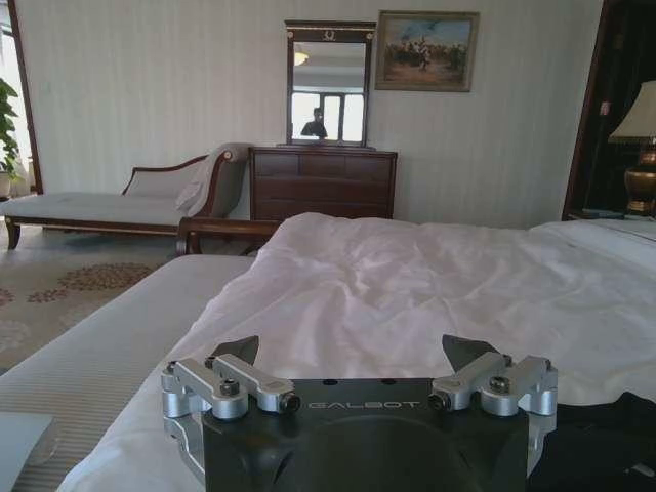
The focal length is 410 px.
> From this vantage point, how far off is the shirt at pixel (x=615, y=442) in metres?
0.46 m
> So how much further back is the surface at (x=426, y=115) than the surface at (x=115, y=320), then in metres?
2.32 m
> Range to the surface at (x=154, y=327) in metres?
1.09 m
